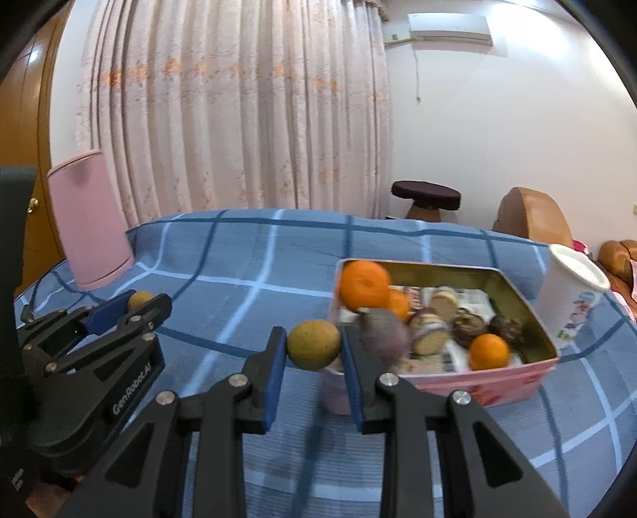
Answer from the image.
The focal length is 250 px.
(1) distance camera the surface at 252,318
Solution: 246 mm from the camera.
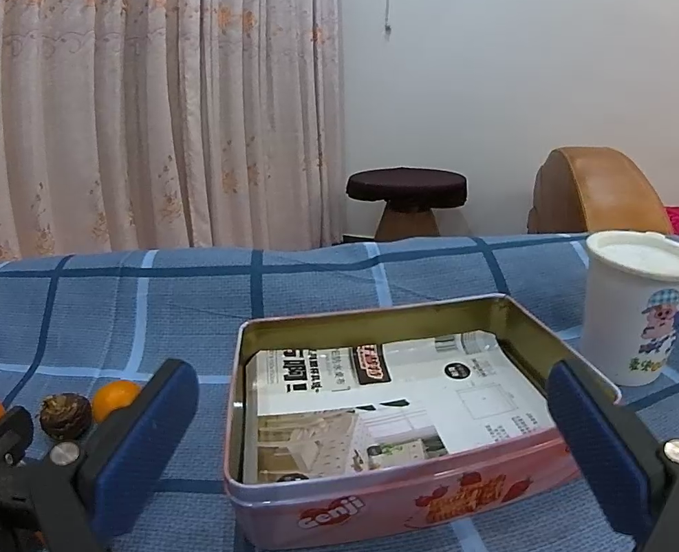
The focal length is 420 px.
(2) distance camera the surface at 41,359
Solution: 298 mm from the camera.
